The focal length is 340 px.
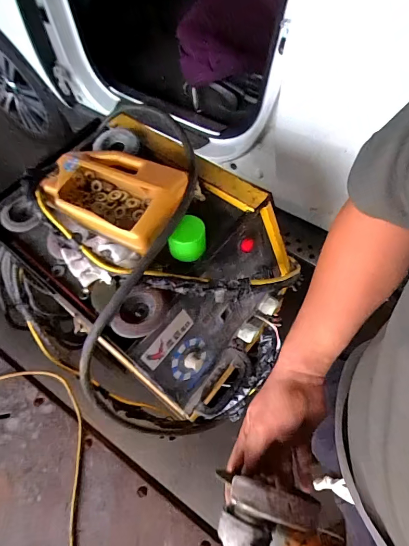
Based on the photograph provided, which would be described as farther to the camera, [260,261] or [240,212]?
[260,261]

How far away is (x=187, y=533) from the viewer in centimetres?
68.1

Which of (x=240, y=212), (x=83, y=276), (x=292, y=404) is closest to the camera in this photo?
(x=292, y=404)

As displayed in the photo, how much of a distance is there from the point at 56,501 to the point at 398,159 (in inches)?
33.96

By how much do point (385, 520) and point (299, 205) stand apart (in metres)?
0.973

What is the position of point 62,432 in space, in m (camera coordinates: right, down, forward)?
(-0.328, 0.367, 0.789)

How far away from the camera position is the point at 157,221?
545mm

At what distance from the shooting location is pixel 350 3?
743 millimetres

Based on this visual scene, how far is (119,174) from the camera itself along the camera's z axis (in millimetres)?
581

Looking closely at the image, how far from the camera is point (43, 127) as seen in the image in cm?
220.1

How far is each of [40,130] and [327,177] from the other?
199.8cm

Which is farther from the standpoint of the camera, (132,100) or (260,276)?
(132,100)

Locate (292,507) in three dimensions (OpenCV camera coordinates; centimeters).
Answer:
(7.5, 19.9, 29.2)

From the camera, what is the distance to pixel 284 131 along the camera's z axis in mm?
927

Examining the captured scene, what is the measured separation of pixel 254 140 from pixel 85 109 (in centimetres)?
109.5

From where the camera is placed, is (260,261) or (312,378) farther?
(260,261)

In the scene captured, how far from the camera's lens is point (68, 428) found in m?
0.791

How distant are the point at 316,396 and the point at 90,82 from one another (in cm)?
178.9

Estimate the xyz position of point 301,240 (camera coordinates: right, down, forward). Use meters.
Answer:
(0.366, -0.123, 1.301)

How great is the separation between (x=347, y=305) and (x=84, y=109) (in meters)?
1.818

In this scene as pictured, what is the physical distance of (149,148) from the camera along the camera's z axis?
0.715 meters

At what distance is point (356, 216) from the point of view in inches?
14.78

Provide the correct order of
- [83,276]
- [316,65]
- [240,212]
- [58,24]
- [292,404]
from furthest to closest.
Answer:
1. [58,24]
2. [316,65]
3. [240,212]
4. [83,276]
5. [292,404]
